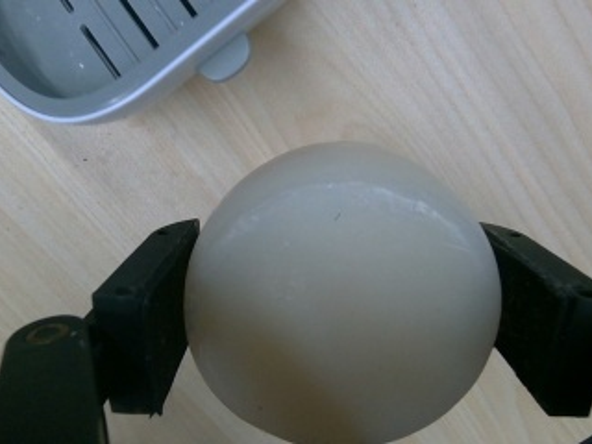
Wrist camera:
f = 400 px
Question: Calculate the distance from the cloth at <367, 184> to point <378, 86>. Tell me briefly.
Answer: I can't tell, because I don't see any cloth.

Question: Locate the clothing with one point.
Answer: I'd need a view that shows the clothing, and this one doesn't.

Question: Need depth of the smooth cream rounded soap at <343, 296> from the camera. Use a full sentence.
Answer: The camera is 7.4 centimeters from the smooth cream rounded soap at <343, 296>.

Question: How far does the camera sit from point <304, 56>? Tell me briefly.
Answer: Depth: 17.4 centimeters.

